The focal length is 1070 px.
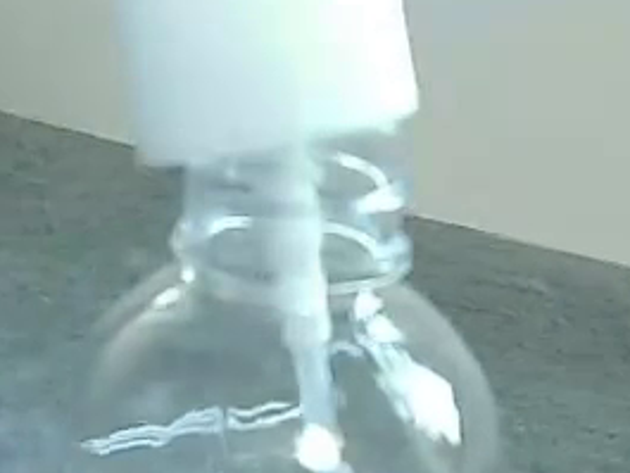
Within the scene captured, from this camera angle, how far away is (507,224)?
48.4 cm

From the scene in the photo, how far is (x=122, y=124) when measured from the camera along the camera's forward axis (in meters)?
0.540

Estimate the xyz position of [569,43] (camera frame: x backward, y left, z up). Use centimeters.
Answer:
(-44.6, -9.9, 7.5)

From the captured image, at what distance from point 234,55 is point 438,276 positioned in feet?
1.222

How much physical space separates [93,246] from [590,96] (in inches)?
8.30

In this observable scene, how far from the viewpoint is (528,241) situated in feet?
1.588

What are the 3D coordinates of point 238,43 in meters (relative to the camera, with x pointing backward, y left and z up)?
(-0.082, 0.006, 0.014)

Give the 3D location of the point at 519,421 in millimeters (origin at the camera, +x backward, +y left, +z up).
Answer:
(-365, -69, -63)

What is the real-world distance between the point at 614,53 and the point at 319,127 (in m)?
0.382

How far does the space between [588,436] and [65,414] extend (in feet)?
0.570

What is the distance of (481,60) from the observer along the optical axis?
1.515ft

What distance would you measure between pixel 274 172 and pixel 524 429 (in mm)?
295

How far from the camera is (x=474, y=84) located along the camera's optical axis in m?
0.467

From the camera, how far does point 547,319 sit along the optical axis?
42.8 centimetres

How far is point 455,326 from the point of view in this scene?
41.5 centimetres

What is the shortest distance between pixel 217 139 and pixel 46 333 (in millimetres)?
318

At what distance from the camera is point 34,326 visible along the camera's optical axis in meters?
0.388

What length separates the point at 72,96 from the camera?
0.546 metres
